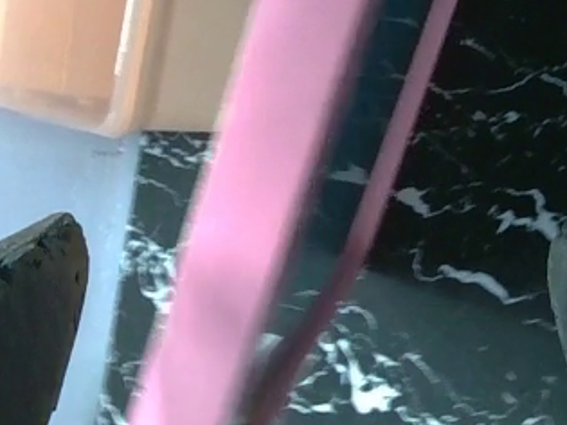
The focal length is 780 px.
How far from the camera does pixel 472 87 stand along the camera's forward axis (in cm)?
44.2

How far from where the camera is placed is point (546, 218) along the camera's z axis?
40.2 centimetres

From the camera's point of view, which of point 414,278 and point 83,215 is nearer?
point 414,278

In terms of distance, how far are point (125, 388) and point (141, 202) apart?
173 mm

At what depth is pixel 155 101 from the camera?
21.67 inches

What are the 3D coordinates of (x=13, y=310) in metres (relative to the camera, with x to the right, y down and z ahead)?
(-0.040, 0.014, 0.119)

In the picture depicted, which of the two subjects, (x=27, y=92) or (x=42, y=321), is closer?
(x=42, y=321)

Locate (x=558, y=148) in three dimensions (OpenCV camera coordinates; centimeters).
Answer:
(14.4, -3.3, 39.6)

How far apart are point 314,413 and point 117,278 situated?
1.006 ft

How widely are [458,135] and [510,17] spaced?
0.243ft

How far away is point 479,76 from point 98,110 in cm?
25.8

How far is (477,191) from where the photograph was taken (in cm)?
43.7

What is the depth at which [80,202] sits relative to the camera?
2.494 feet

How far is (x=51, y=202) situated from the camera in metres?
0.745

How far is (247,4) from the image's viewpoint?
59.0 cm

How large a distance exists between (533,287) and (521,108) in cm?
9.6

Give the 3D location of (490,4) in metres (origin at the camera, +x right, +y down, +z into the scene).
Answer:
(0.120, -0.120, 0.434)

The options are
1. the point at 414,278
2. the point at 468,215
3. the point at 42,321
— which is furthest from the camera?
the point at 414,278

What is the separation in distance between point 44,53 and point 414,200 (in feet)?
0.845

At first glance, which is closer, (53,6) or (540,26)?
(540,26)

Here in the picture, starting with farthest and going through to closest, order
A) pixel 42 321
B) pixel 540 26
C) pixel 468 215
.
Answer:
pixel 468 215 → pixel 540 26 → pixel 42 321

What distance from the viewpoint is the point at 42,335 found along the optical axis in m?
0.132

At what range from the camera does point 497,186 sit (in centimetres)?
42.6
